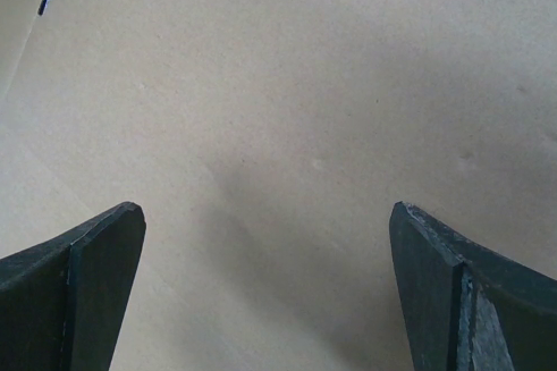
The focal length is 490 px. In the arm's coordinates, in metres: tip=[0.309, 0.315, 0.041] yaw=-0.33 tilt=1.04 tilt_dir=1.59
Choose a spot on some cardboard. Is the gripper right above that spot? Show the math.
Cardboard: at (317, 51)
Going straight down, the gripper lands at: (298, 211)
Gap right in the image ~ 0.009 m
Gap up in the image ~ 0.055 m
Image right, in the arm's axes = (cos(yaw), sin(yaw)) = (cos(-0.33), sin(-0.33)) = (0.946, -0.324)
Image up, in the arm's axes = (-sin(yaw), cos(yaw)) = (0.324, 0.946)
Move = gap right * image right + gap up * image up = 0.009 * (0.946, -0.324) + 0.055 * (0.324, 0.946) = (0.026, 0.049) m
Target = tip + move = (0.309, 0.315) + (0.026, 0.049) = (0.335, 0.364) m
Distance to move = sqrt(0.026**2 + 0.049**2) = 0.055 m
Lined up (within 0.02 m)? 0.055 >= 0.02, so no
